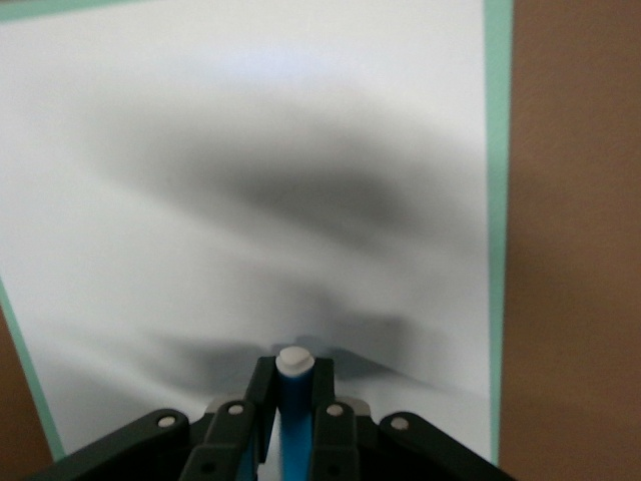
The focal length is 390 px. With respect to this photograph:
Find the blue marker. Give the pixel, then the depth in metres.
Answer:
(294, 422), 0.151 metres

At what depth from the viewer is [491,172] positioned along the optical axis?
152 millimetres

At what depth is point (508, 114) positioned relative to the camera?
0.146 meters

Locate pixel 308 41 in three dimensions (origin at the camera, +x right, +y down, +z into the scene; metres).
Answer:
(-0.005, -0.074, 0.142)

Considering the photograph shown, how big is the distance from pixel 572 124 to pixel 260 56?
121 millimetres

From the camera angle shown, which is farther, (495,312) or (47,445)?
(47,445)

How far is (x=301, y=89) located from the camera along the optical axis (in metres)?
0.146

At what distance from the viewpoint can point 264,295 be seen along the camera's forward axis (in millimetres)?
168

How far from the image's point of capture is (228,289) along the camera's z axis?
168mm

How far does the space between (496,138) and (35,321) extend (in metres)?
0.214

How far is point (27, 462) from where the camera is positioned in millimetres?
198

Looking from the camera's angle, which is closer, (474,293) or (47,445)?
(474,293)

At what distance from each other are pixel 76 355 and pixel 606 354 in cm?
24.2

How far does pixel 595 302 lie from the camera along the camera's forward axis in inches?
6.49

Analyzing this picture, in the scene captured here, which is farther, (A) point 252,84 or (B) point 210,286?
(B) point 210,286

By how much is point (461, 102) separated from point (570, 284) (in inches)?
3.54

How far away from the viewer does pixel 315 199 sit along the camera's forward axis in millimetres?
157

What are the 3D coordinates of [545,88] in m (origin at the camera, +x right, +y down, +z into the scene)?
(0.083, -0.058, 0.144)
